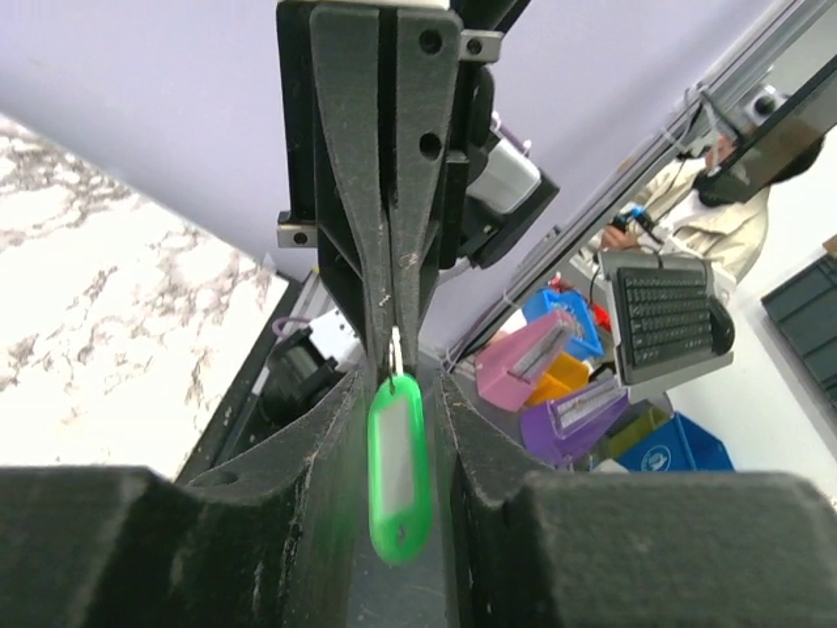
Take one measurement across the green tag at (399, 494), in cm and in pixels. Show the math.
Physical size ≈ 5.2 cm
Opposite edges: (396, 376), (401, 563)
Size in pixels = sqrt((401 - 396)^2 + (563 - 376)^2) = 187 px
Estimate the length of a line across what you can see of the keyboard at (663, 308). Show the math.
Physical size ≈ 12.9 cm
Opposite edges: (660, 270), (668, 361)
Size in pixels = sqrt((668 - 660)^2 + (361 - 270)^2) = 91 px
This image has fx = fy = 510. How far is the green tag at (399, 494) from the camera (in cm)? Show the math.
Depth = focal length * physical size / size in pixels = 510 * 5.2 / 187 = 14.2 cm
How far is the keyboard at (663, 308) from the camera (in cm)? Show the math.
Depth = focal length * physical size / size in pixels = 510 * 12.9 / 91 = 72.3 cm
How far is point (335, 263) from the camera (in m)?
0.211
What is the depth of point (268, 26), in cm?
67.1
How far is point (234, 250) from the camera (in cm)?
82.7
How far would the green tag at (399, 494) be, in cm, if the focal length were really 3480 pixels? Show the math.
Depth = focal length * physical size / size in pixels = 3480 * 5.2 / 187 = 96.8 cm
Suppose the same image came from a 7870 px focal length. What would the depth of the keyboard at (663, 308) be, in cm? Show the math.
Depth = focal length * physical size / size in pixels = 7870 * 12.9 / 91 = 1115.6 cm
